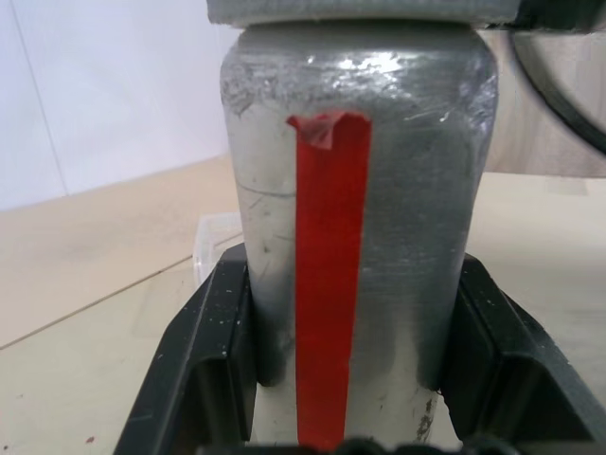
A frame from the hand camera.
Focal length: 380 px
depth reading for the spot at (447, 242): 6.0 cm
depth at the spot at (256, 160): 6.0 cm
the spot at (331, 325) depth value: 6.4 cm
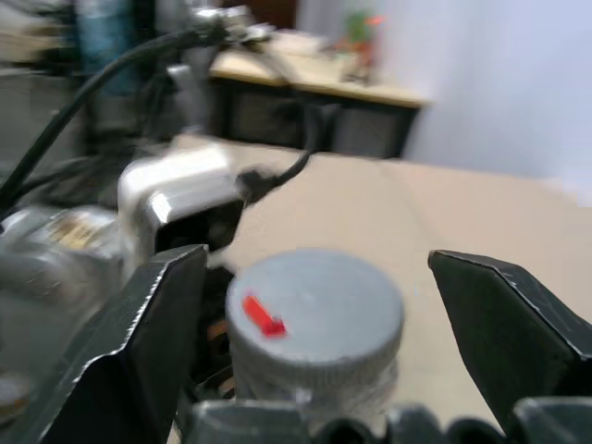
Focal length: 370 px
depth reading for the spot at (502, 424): 7.3 cm
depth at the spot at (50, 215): 20.9 cm
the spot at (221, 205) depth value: 14.7 cm
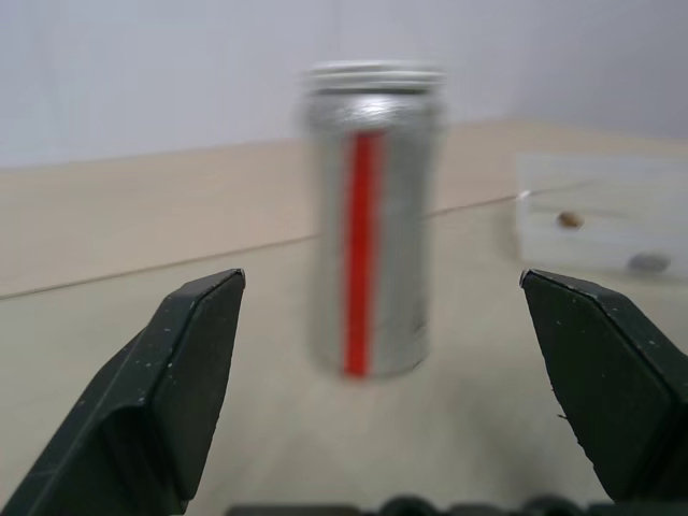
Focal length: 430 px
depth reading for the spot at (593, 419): 7.6 cm
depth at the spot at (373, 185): 14.1 cm
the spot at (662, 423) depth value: 6.1 cm
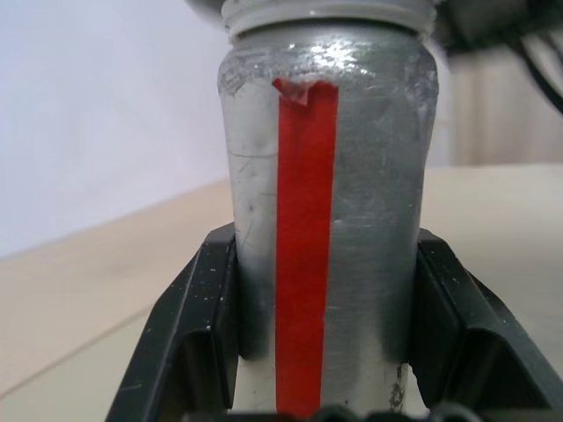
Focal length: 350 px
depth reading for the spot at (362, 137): 5.8 cm
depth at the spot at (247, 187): 6.5 cm
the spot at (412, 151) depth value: 6.1 cm
